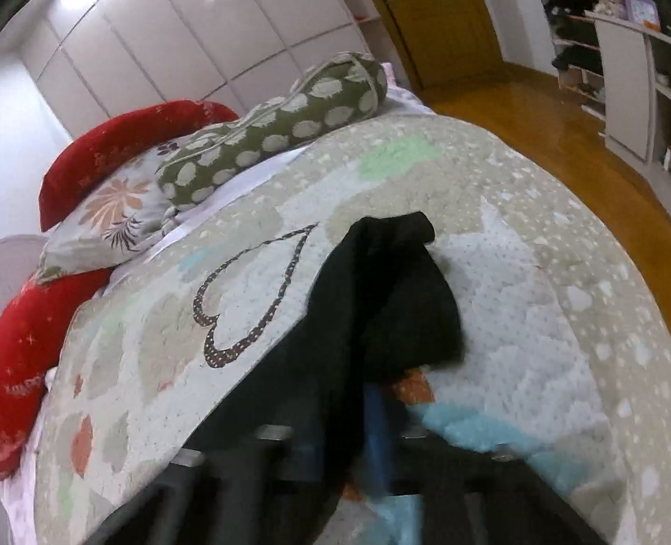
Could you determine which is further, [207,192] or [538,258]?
[207,192]

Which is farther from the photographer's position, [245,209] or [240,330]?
[245,209]

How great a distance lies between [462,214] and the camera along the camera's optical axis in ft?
0.546

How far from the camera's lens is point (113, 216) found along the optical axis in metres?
0.455

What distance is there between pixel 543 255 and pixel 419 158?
14.8cm

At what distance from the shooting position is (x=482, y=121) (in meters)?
1.349

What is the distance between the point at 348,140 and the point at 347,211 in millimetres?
145

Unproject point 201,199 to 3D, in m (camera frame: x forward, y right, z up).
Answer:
(0.444, -0.227, 0.129)

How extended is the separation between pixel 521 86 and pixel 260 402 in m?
2.533

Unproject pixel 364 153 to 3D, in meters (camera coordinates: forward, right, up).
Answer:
(0.281, 0.029, 0.124)

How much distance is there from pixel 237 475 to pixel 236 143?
0.441 metres

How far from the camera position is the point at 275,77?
1.500m

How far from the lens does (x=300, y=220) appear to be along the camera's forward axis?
0.245 meters

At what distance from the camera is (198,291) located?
25.4cm

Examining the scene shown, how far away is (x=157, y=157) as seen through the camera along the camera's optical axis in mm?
567

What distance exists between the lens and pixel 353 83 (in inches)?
13.33

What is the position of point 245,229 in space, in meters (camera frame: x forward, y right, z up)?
(0.289, -0.093, 0.046)

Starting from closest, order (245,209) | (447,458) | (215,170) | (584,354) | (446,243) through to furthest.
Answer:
(447,458)
(584,354)
(446,243)
(245,209)
(215,170)

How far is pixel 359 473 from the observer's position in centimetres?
9.9

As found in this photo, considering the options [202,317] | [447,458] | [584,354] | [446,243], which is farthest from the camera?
[202,317]

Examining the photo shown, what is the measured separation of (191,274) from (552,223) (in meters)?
0.323

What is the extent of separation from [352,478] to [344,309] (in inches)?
2.96

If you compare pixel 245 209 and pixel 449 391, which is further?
pixel 245 209
